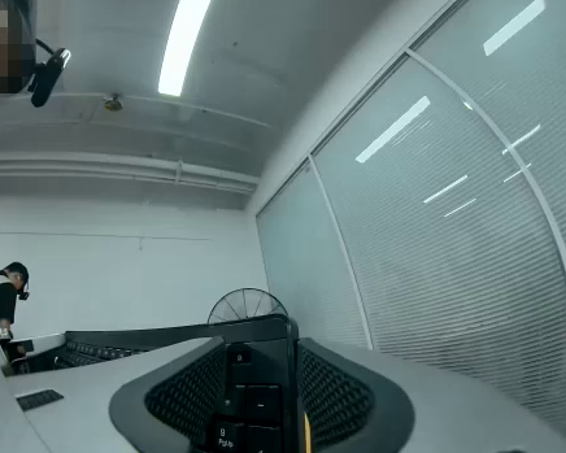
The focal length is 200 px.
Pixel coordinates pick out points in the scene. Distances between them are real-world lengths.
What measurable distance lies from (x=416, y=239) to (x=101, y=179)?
2.260 metres

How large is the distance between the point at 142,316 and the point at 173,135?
1.692 metres

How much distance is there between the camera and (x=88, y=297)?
1.001 m

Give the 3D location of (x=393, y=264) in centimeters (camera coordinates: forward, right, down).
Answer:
(79.1, 48.4, 15.8)

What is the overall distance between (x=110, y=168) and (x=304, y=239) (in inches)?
68.26

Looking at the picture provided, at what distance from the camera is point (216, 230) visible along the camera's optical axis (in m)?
1.635

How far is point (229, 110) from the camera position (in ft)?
5.713

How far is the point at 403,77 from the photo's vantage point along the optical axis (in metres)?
0.731

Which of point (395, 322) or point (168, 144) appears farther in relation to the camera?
point (168, 144)

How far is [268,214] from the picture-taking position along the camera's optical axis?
5.471ft

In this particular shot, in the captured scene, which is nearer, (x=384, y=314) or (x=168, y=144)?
(x=384, y=314)

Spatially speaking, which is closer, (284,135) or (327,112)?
(327,112)

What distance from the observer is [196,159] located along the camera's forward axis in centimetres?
180.3

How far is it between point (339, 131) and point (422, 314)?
101.6cm

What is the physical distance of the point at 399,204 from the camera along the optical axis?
78.6cm

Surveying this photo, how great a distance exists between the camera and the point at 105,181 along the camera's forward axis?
1331 millimetres

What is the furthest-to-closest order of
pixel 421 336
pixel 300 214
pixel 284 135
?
pixel 284 135, pixel 300 214, pixel 421 336

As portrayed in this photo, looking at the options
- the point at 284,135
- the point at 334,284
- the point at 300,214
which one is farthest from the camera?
the point at 284,135

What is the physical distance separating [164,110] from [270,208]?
4.413ft

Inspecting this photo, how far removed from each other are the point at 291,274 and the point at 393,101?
118.6cm

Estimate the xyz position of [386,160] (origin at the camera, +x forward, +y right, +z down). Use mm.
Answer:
(836, 473, -305)

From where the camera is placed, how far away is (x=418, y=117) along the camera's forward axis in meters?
0.700

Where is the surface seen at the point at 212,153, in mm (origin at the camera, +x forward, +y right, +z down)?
(1910, -725, -766)
